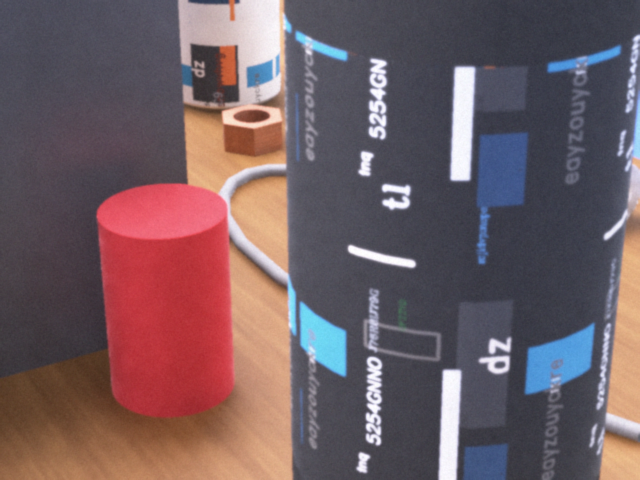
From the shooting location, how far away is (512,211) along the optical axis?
272 millimetres

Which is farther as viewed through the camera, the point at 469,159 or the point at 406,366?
the point at 406,366

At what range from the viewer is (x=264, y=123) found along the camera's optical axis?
1.984 feet

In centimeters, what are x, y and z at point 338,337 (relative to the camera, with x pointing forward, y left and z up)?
(29.6, -0.4, -2.1)

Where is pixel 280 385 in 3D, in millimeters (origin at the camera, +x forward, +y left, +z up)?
(438, 13, -46)

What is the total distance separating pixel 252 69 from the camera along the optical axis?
0.644 metres

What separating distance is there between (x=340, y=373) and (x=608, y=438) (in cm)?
14.1

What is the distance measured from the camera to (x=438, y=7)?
0.254m

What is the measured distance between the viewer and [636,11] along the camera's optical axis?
0.271 meters

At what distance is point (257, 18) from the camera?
2.085 feet

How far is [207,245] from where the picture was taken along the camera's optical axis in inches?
15.87

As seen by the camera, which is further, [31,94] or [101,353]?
[101,353]

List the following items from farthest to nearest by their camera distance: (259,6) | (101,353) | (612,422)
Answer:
(259,6), (101,353), (612,422)

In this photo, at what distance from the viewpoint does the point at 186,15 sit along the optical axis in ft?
2.078

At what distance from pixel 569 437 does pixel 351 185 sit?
78mm

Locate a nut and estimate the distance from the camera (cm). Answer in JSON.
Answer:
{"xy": [252, 130], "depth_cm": 60.1}

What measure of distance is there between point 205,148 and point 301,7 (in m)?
0.344

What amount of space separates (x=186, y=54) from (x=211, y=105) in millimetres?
26
